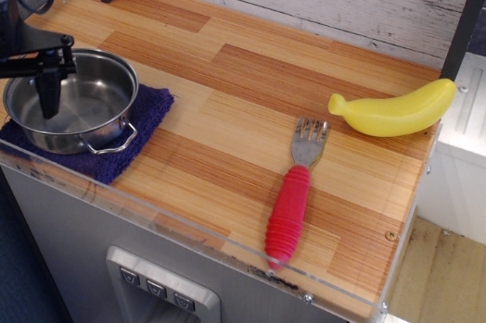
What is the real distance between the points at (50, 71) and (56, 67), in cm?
0.5
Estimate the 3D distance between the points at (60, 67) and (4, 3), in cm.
6.2
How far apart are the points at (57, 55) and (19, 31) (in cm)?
3.2
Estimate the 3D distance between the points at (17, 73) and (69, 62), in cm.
3.7
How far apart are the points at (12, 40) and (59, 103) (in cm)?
6.3
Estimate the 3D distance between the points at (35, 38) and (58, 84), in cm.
3.6
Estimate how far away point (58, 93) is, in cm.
41.2
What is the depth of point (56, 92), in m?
0.41
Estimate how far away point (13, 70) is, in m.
0.40
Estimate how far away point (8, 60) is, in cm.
40.3
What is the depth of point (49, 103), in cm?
41.7
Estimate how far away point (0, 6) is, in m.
0.35
